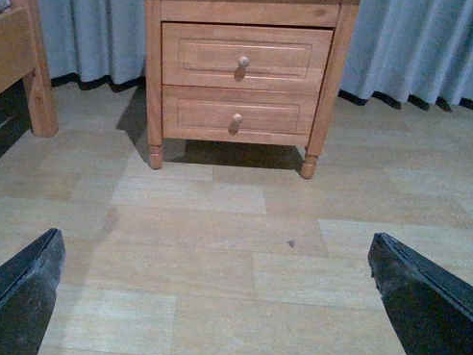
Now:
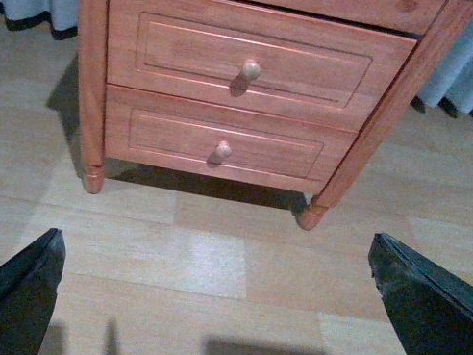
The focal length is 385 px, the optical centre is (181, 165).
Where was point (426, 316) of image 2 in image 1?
on the gripper
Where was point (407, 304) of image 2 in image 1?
on the gripper
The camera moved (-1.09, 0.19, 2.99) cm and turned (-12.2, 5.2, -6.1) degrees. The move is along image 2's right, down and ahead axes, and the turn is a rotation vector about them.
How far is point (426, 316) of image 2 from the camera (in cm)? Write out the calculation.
Same point in image 1: it moves with the camera, so can't triangulate
Depth: about 8.1 cm
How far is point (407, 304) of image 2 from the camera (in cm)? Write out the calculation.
Same point in image 1: it moves with the camera, so can't triangulate
Depth: about 8.7 cm
